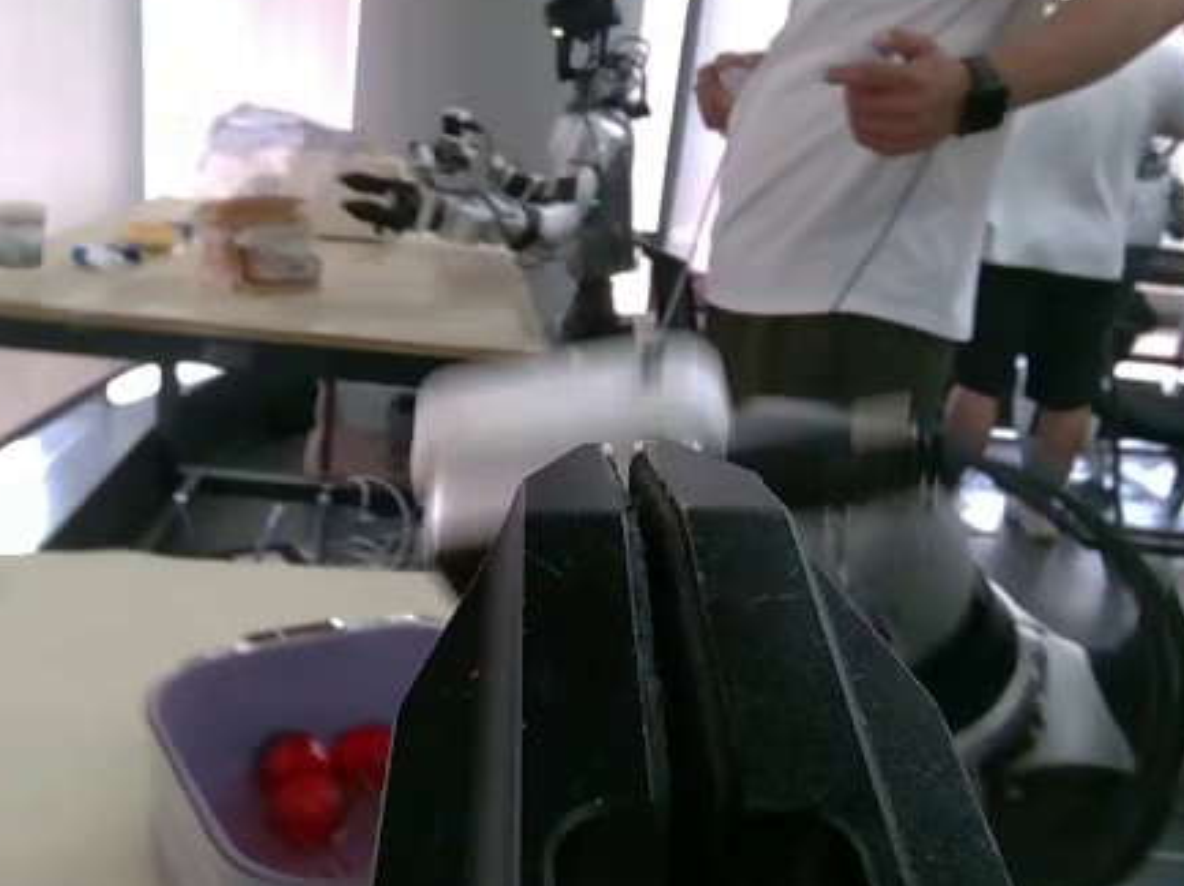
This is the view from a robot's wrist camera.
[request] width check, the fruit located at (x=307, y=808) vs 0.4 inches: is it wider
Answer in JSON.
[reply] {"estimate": true}
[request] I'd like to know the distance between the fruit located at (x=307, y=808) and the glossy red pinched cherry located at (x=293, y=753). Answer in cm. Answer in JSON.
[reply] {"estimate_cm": 2.9}
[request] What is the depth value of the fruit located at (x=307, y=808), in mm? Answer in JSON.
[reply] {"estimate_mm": 406}
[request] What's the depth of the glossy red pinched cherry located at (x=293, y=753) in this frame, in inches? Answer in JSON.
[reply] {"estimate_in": 16.9}
